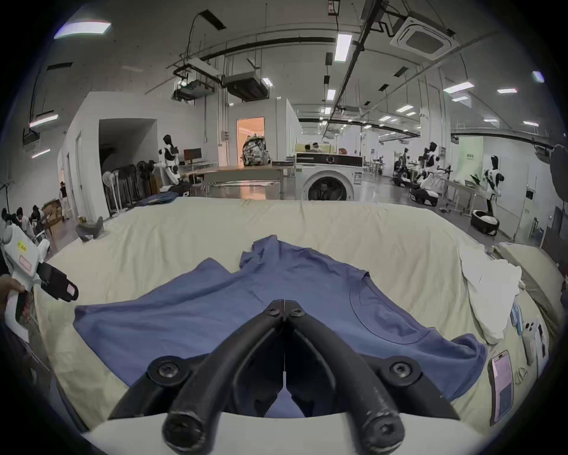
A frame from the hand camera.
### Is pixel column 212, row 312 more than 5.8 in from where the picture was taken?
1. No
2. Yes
2. Yes

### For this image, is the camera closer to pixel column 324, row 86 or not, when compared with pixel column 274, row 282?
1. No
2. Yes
1. No

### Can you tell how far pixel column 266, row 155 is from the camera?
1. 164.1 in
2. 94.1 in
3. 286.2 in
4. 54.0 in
4. 54.0 in

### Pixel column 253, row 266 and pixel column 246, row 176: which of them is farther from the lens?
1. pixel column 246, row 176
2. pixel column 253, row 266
1. pixel column 246, row 176

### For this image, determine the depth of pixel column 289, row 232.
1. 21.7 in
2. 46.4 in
1. 21.7 in

